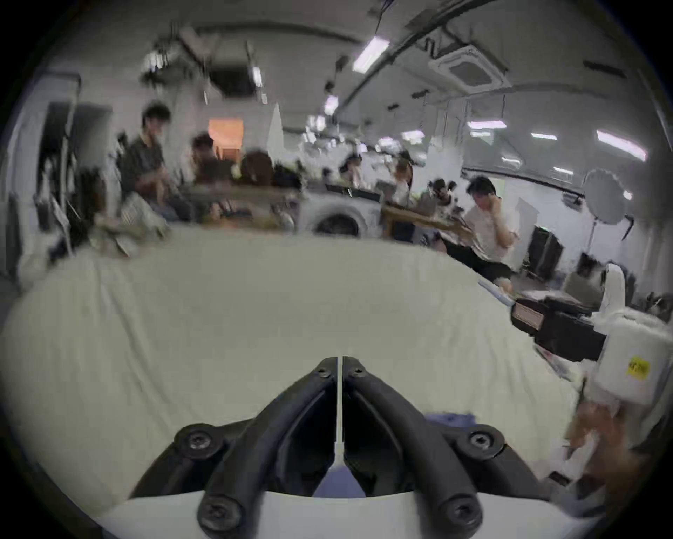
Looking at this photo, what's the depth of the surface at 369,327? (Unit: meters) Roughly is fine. 0.4m.
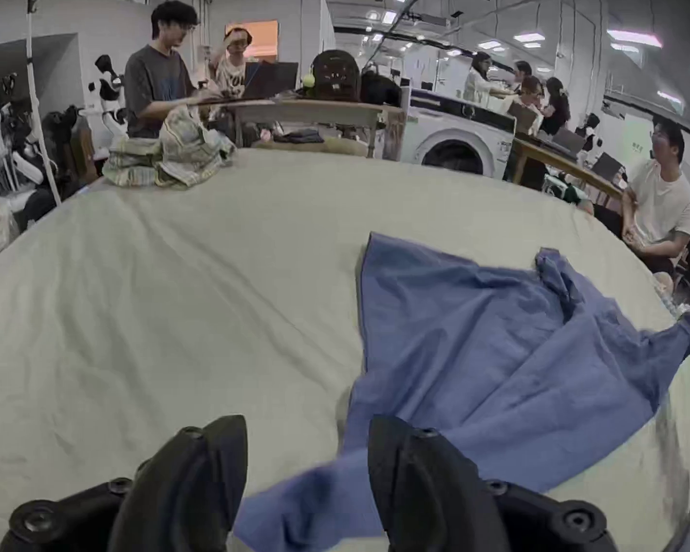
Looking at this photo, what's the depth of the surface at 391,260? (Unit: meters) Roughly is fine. 0.4m.
